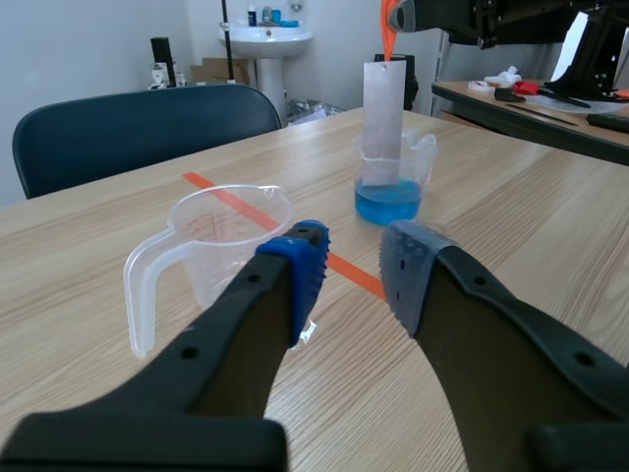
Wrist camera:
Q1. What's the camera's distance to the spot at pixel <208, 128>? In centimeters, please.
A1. 71.1 centimeters

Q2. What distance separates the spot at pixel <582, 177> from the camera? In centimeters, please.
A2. 58.0 centimeters

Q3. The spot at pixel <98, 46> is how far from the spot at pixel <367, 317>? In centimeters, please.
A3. 211.4 centimeters

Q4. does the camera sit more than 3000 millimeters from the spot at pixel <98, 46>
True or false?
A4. false

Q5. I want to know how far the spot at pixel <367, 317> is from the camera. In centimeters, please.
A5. 32.3 centimeters

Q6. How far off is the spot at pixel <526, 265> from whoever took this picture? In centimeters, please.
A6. 38.8 centimeters

